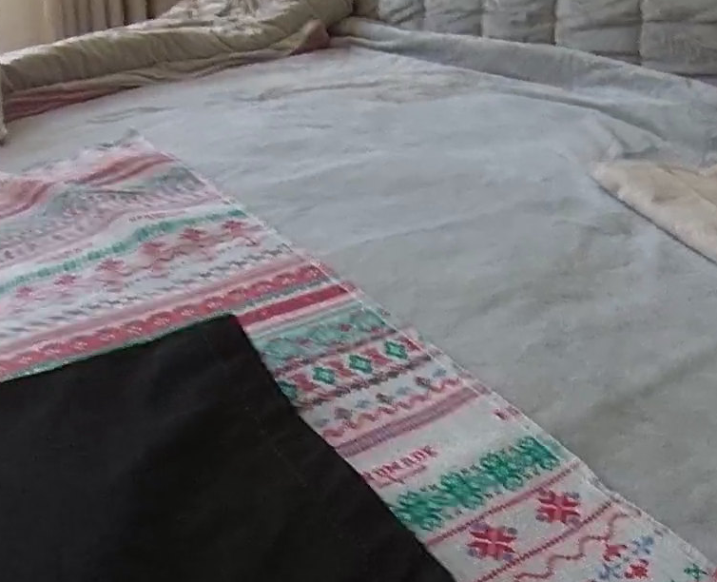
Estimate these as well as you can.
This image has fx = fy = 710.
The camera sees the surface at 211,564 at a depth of 191 mm.
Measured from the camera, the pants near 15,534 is 207 mm away.
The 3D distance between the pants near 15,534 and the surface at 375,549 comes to 122 mm.
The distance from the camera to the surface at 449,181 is 520 mm.
